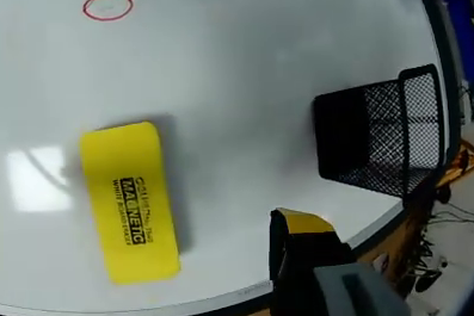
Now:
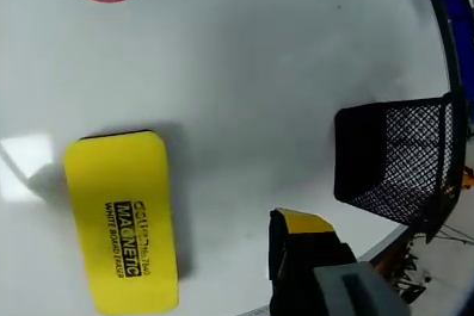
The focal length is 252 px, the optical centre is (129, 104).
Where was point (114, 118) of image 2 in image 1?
[118, 114]
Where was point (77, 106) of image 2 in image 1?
[87, 106]
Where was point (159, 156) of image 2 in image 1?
[154, 141]
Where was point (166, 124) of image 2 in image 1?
[162, 116]
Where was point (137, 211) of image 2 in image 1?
[139, 185]
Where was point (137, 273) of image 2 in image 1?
[142, 241]
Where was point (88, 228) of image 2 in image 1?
[100, 203]
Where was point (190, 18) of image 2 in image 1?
[177, 28]
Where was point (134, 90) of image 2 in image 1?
[133, 90]
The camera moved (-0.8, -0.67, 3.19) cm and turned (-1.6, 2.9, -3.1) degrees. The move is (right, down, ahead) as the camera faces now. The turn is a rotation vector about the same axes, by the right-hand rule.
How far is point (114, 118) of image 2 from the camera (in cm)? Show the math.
Match in image 1: (118, 114)
Lens distortion: small
With the camera's turn undone = (118, 114) rotated by (1.6, -2.9, 3.1) degrees = (105, 106)
Parallax in y = 106 - 118 = -12 px
Pixels from centre = 106 - 104 = 2 px
Depth = (focal length * move down - pixels from centre * move ahead) / parallax = (252 * (-0.67) - 2 * 3.19) / (-12) = (-168.84 - 6.38) / (-12) = -175.22 / (-12) = 14.6 cm
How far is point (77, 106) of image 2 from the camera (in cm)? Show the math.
Match in image 1: (87, 106)
Lens distortion: small
With the camera's turn undone = (87, 106) rotated by (1.6, -2.9, 3.1) degrees = (74, 96)
Parallax in y = 96 - 106 = -10 px
Pixels from centre = 96 - 104 = -8 px
Depth = (focal length * move down - pixels from centre * move ahead) / parallax = (252 * (-0.67) - (-8) * 3.19) / (-10) = (-168.84 - (-25.52)) / (-10) = -143.32 / (-10) = 14.3 cm
